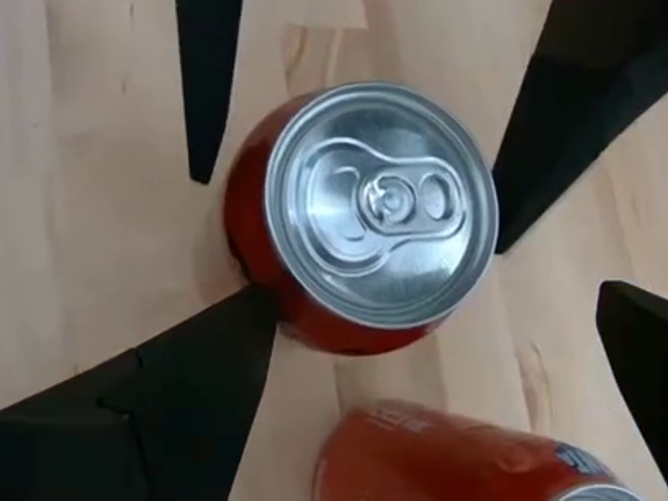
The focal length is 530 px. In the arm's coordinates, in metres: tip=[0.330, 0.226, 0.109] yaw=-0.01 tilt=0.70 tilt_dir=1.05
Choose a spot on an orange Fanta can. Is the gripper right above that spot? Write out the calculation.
Orange Fanta can: at (447, 460)
Where the gripper would land: (444, 299)
Gap right in the image: about 0.022 m
Gap up in the image: about -0.041 m
Image right, in the arm's axes = (cos(yaw), sin(yaw)) = (cos(-0.01), sin(-0.01)) = (1.000, -0.010)
Image up, in the arm's axes = (-sin(yaw), cos(yaw)) = (0.010, 1.000)
Move = gap right * image right + gap up * image up = 0.022 * (1.000, -0.010) + (-0.041) * (0.010, 1.000) = (0.022, -0.041) m
Goal = tip + move = (0.330, 0.226) + (0.022, -0.041) = (0.352, 0.185) m
Length of the move = sqrt(0.022^2 + (-0.041)^2) = 0.047 m
Lined up (within 0.02 m)? 0.047 >= 0.02, so no
